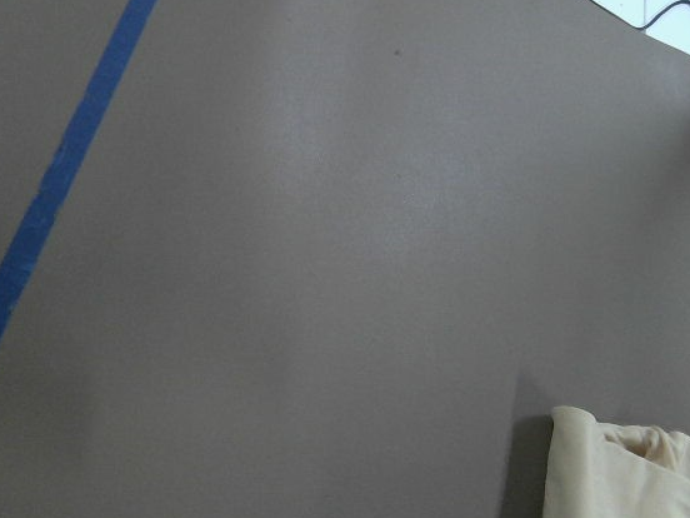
Input: How far apart, point to point, are point [556, 367] and point [514, 409]?
(A) 36 millimeters (B) 56 millimeters
Output: A
Input: How far apart, point to point, are point [451, 312] and point [188, 493]?
(A) 238 millimeters (B) 82 millimeters (C) 139 millimeters (D) 407 millimeters
Output: C
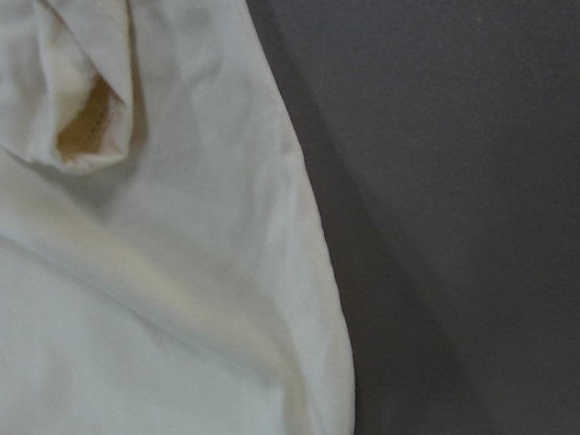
Input: How far apart, point to point, are point [264, 113] and point [57, 210]?
(A) 124 millimeters (B) 56 millimeters (C) 83 millimeters (D) 186 millimeters
Output: C
Input: How far apart, point to point, are point [513, 321] and point [440, 16]?
(A) 313 millimeters (B) 174 millimeters (C) 54 millimeters (D) 97 millimeters
Output: D
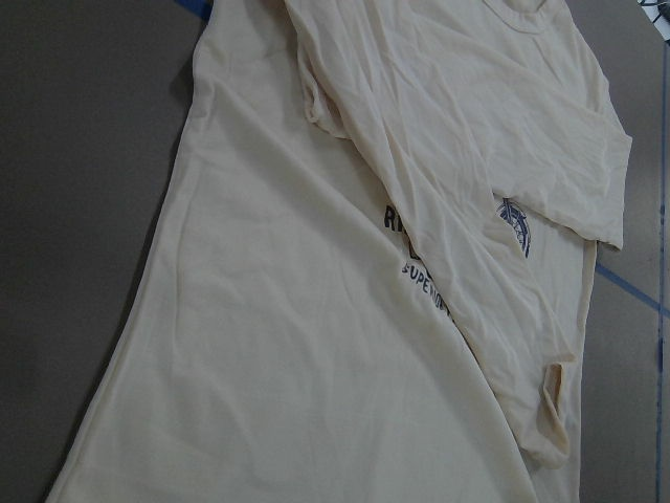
Input: How far apart, point to point, are point [28, 423] and point [45, 269]?
(A) 60 millimeters (B) 29 millimeters (C) 124 millimeters
Output: A
Input: How far apart, point to point, are point [197, 151] and point [324, 282]?
(A) 99 millimeters (B) 155 millimeters
Output: A
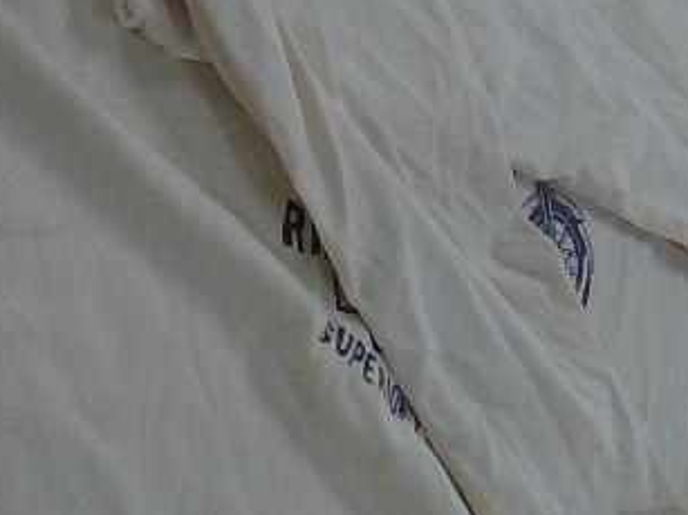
Input: How far apart, point to point, are point [608, 339] and point [588, 330]?
(A) 25 millimeters (B) 39 millimeters
Output: A
Input: How far apart, point to point, are point [462, 426] and point [451, 460] in millimeters?
Output: 12 millimeters
